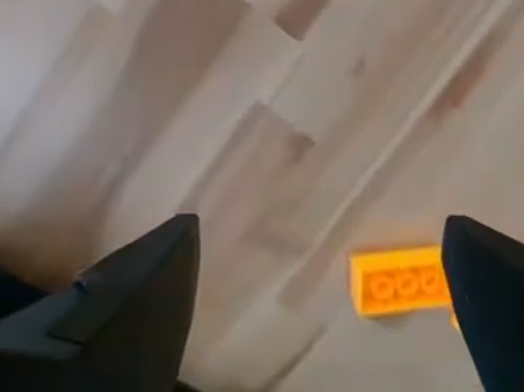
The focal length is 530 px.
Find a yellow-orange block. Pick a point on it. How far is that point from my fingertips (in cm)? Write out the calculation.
Where the fingertips would meet: pixel (331, 243), depth ≈ 11.0 cm
Yellow-orange block: pixel (397, 276), depth ≈ 32.9 cm
Forward = object depth − fingertip depth = 32.9 − 11.0 = 21.9 cm
Right of the fingertips ≈ 6.1 cm
Down from the fingertips ≈ 5.9 cm
Distance = √(forward² + right² + down²) = √(21.9² + 6.1² + 5.9²) = 23.5 cm
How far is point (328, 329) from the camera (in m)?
0.357
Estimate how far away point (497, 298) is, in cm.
8.6
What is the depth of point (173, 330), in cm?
8.6
